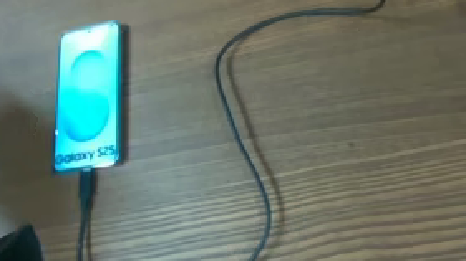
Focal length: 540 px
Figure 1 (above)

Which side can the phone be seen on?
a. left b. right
a
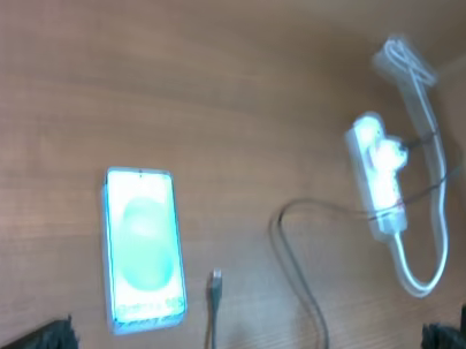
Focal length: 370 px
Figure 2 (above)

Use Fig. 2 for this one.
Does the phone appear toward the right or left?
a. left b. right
a
